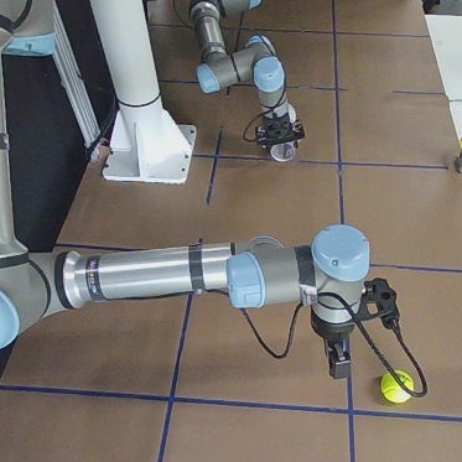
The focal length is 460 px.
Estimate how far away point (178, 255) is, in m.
0.731
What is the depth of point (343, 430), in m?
0.983
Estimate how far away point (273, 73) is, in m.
1.164
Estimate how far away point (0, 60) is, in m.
0.570
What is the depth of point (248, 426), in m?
0.987
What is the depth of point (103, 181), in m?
1.406
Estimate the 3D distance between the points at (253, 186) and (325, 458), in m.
0.806
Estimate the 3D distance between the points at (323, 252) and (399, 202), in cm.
86.5
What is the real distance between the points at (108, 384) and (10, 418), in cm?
21.3
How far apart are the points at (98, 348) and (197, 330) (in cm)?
23.8
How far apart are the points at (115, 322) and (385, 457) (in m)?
0.694
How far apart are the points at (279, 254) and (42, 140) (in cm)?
103.1
